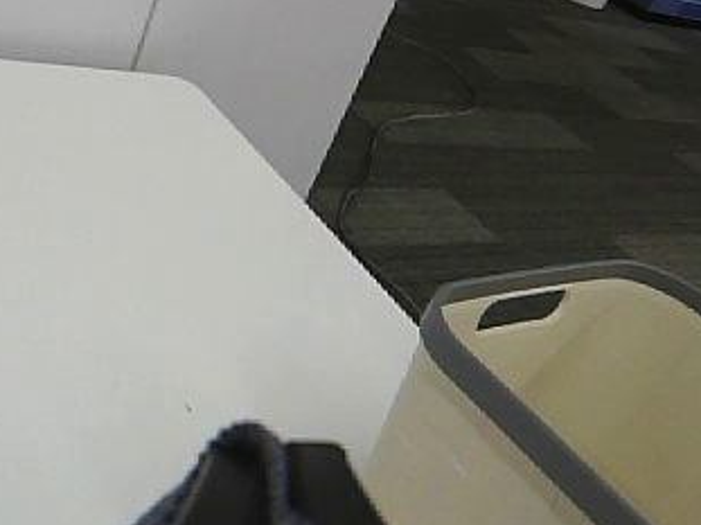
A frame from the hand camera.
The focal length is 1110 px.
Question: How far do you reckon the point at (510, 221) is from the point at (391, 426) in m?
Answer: 2.47

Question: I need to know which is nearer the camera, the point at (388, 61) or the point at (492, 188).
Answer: point at (492, 188)

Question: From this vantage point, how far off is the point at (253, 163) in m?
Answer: 1.12

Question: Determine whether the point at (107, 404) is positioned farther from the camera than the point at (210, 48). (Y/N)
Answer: N

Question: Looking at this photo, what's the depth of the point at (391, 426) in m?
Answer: 0.60

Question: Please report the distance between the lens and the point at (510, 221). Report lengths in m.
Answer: 3.03

